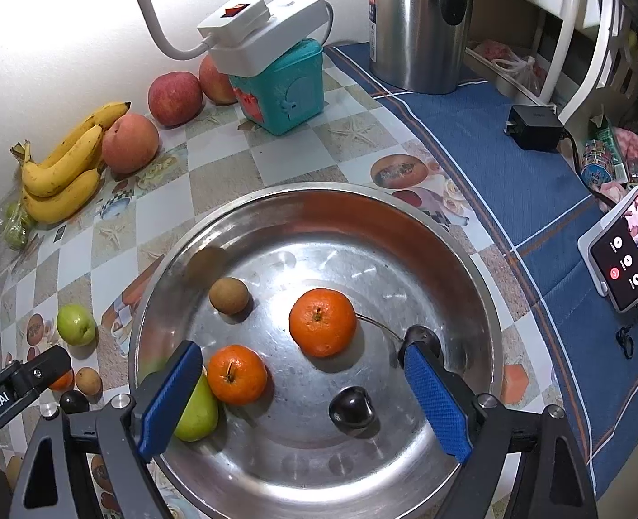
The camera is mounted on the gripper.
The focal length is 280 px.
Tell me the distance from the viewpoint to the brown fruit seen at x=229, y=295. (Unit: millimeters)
172
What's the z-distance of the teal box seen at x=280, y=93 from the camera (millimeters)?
215
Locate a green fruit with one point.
x=196, y=410
